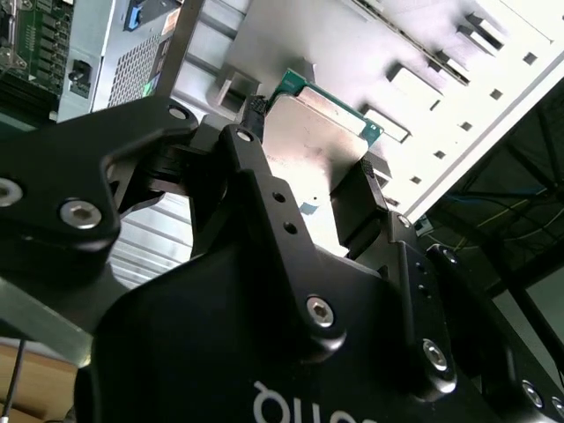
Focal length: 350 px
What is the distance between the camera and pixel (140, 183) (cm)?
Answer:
That's 10.4cm.
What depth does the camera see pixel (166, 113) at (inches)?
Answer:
I'd estimate 4.1in.
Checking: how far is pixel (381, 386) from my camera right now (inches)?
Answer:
Maybe 2.8in.
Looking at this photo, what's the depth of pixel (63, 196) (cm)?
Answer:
I'd estimate 6.5cm.
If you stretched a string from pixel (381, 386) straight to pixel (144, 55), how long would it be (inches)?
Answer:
It's about 10.4in.
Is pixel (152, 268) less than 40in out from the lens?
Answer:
Yes.
